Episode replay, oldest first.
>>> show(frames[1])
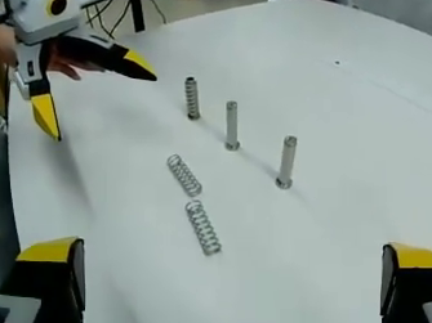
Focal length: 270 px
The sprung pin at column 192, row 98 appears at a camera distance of thirty-four centimetres.
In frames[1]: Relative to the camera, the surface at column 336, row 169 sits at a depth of twenty-eight centimetres.
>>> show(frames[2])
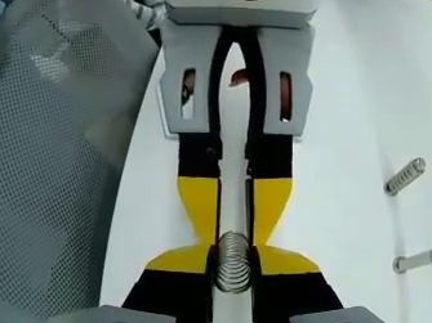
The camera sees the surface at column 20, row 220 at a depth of nineteen centimetres.
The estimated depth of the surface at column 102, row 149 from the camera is twenty-seven centimetres.
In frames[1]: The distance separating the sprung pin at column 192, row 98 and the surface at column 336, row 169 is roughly nineteen centimetres.
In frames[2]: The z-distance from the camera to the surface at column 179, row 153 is fourteen centimetres.
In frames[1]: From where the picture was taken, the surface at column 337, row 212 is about twenty-four centimetres away.
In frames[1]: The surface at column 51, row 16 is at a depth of twenty-two centimetres.
